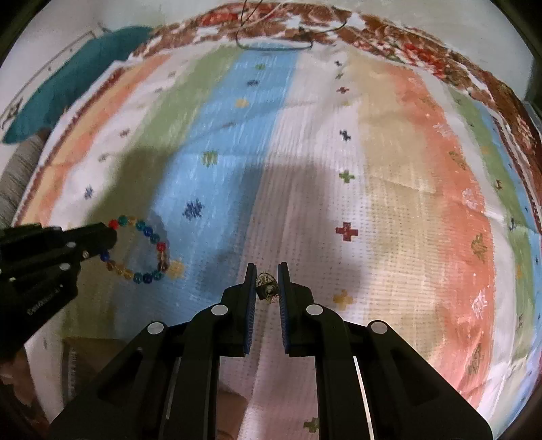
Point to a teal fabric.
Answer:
(67, 70)

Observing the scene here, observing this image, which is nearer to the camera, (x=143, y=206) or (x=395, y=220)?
(x=395, y=220)

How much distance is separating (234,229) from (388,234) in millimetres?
135

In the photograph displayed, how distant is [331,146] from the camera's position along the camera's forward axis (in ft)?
0.673

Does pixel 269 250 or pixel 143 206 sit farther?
pixel 143 206

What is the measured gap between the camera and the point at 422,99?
0.875 ft

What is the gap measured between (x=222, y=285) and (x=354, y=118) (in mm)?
241

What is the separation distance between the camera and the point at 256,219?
0.587ft

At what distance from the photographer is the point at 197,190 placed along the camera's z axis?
196 millimetres

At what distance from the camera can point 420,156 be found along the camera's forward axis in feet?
0.663

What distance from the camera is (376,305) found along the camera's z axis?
0.461 ft

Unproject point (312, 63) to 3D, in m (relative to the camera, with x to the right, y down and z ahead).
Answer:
(0.077, -0.294, 0.301)

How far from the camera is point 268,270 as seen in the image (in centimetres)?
16.0

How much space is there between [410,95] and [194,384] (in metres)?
0.456

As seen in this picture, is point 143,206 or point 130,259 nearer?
point 130,259

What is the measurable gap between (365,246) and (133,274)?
0.697 feet

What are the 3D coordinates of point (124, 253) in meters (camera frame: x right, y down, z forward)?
(-0.147, 0.033, 0.171)

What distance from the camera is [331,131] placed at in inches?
8.39
